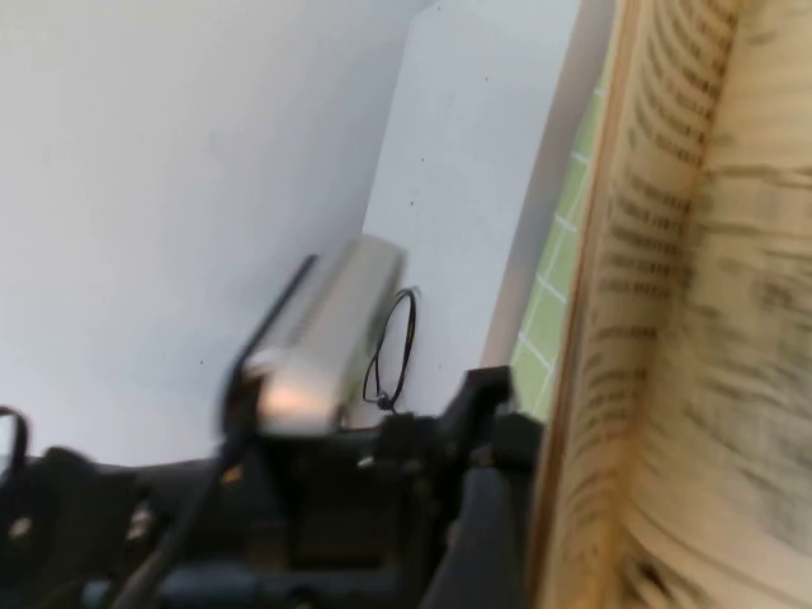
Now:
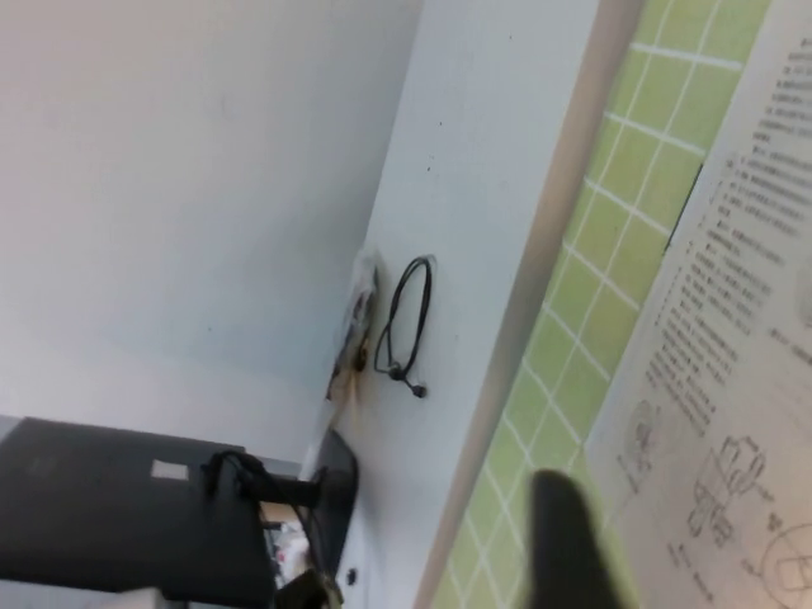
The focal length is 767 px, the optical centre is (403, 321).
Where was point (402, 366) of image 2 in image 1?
[390, 395]
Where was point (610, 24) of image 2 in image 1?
[575, 69]
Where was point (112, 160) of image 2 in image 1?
[104, 200]
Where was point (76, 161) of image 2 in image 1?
[70, 201]
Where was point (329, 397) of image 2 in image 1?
hidden
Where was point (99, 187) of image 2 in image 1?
[92, 226]
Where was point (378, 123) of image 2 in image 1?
[363, 159]
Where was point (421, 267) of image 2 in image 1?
[406, 298]
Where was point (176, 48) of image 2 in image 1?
[166, 91]
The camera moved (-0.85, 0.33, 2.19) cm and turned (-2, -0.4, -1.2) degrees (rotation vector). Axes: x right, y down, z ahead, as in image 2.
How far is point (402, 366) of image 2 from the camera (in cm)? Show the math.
Same point in image 1: (390, 395)
Lens distortion: small
Without the rotation = (390, 395) rotated by (2, 0.4, 1.2) degrees = (394, 368)
Parallax in x = 394 - 402 = -8 px, too small to triangulate
Depth ≈ 75.5 cm
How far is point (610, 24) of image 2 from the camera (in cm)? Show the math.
Same point in image 1: (575, 69)
Lens distortion: small
Without the rotation = (575, 69) rotated by (2, 0.4, 1.2) degrees = (588, 42)
Parallax in x = 588 - 610 = -22 px
Pixels from centre = 588 - 403 = 185 px
Depth = (focal length * move right - pixels from centre * move ahead) / parallax = (767 * (-0.85) - 185 * 2.19) / (-22) = (-651.95 - 405.15) / (-22) = -1057.1 / (-22) = 48.0 cm
